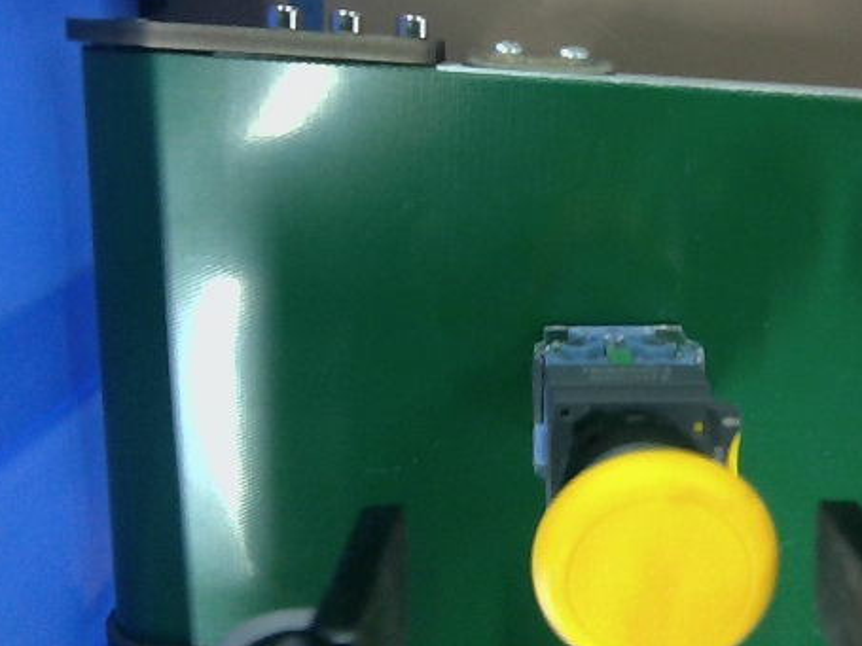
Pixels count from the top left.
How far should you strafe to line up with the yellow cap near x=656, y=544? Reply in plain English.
Approximately 0.3 in right.
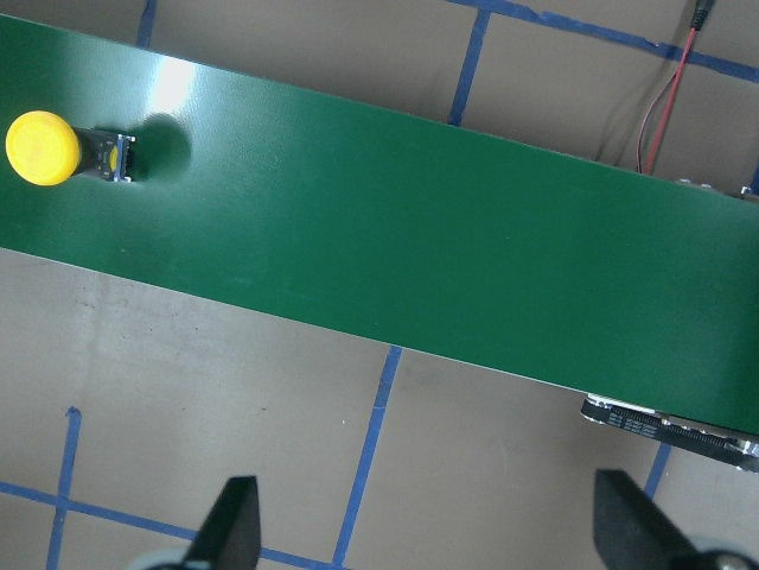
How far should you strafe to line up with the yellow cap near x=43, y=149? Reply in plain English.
Approximately 7.6 in left.
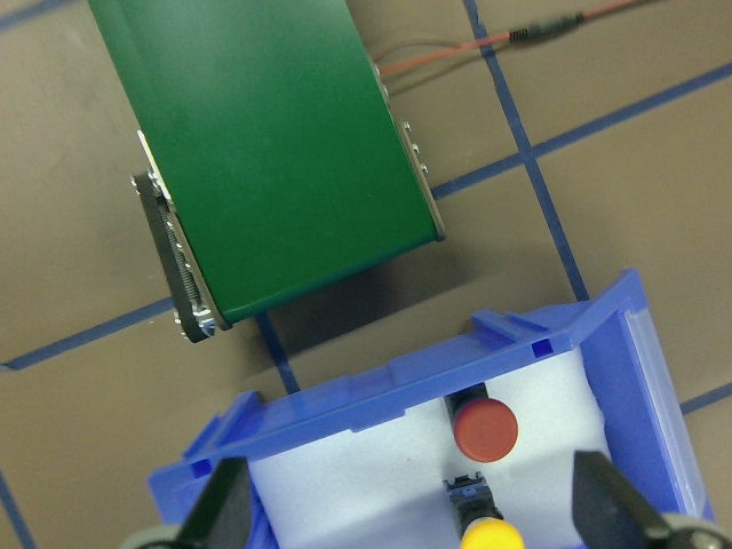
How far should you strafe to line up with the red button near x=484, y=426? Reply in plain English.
Approximately 2.4 in right.
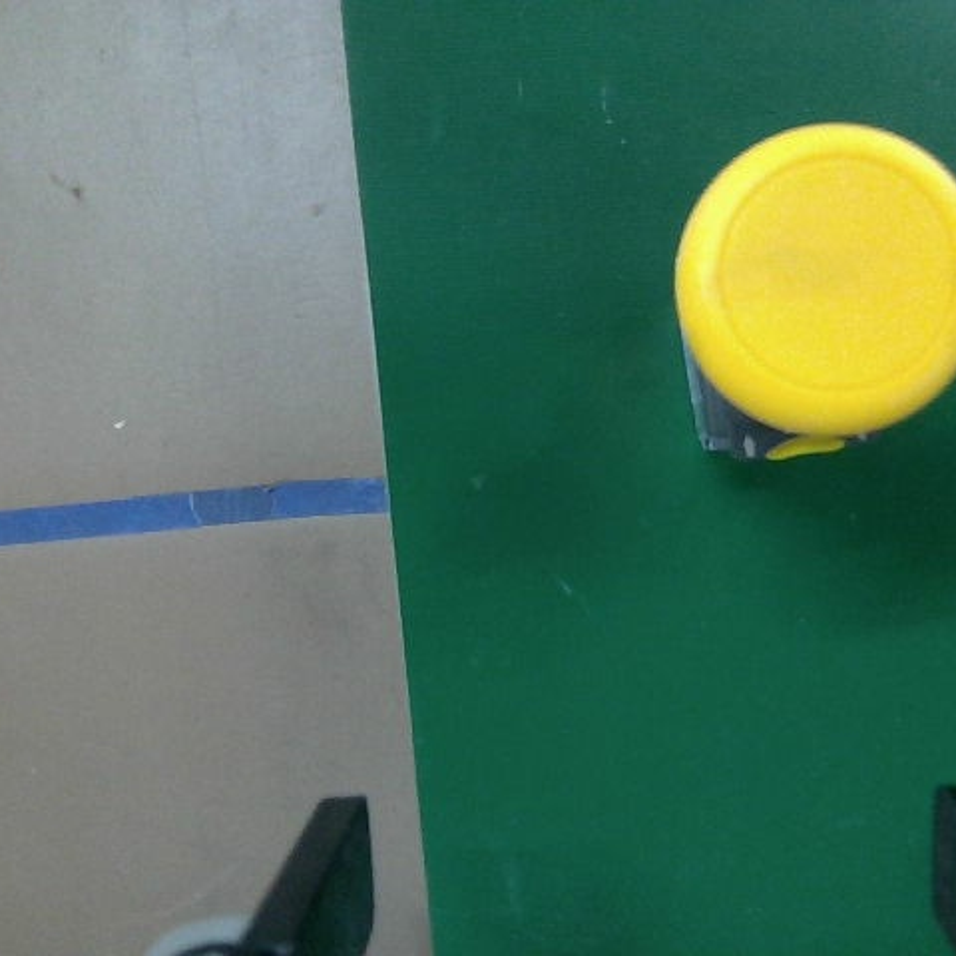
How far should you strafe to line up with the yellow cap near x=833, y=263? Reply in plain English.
Approximately 1.0 in right.
